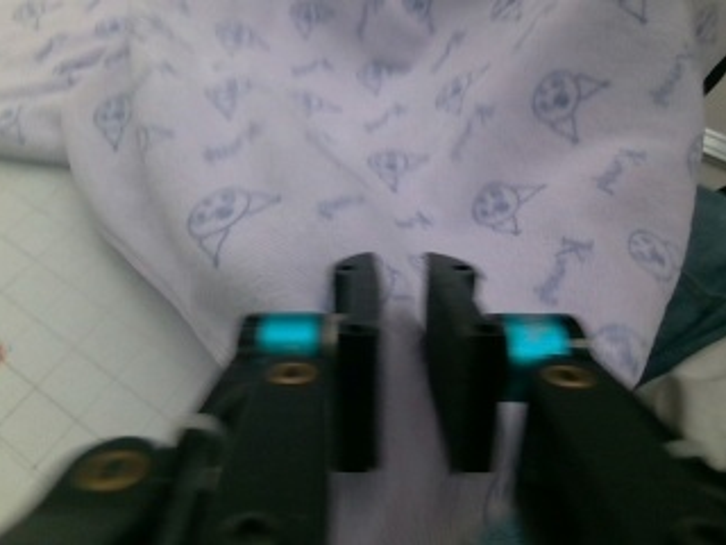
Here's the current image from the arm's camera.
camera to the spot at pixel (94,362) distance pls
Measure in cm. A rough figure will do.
Approx. 19cm
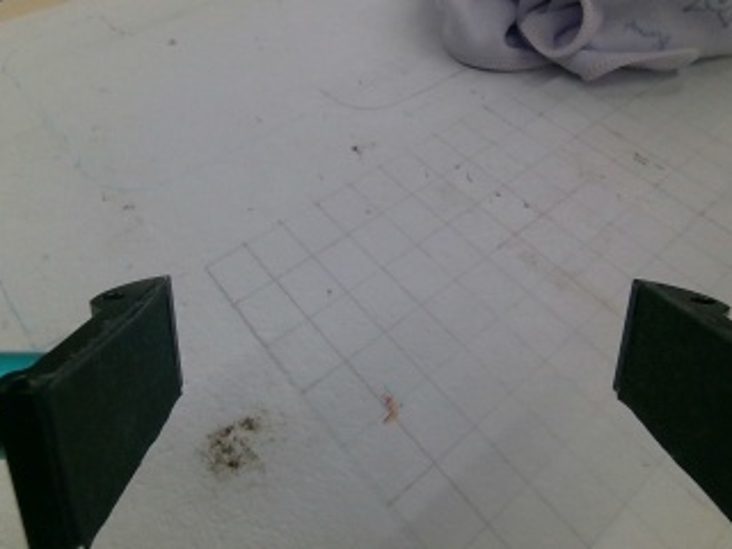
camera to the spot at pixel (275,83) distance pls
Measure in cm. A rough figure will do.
Approx. 29cm
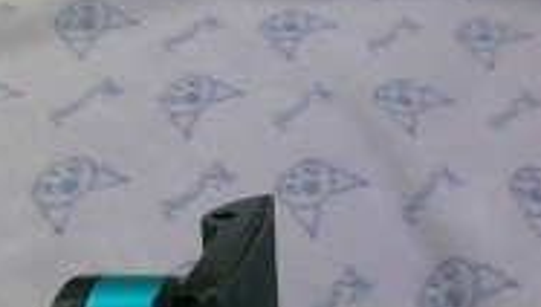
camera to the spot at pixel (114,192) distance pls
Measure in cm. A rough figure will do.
Approx. 21cm
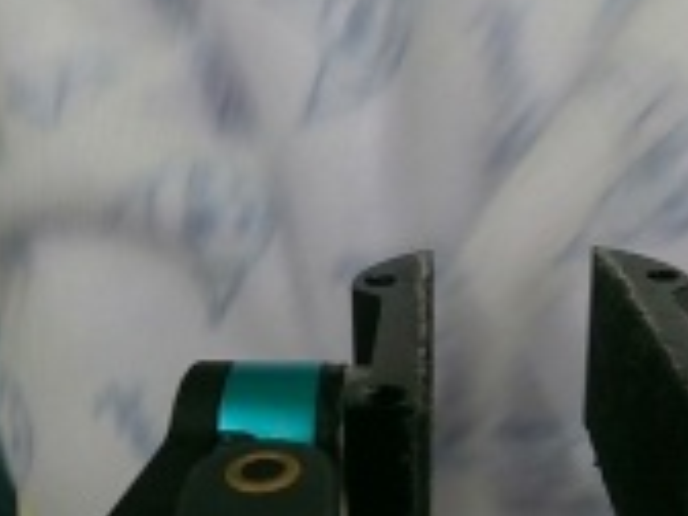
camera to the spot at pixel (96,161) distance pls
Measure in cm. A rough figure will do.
Approx. 18cm
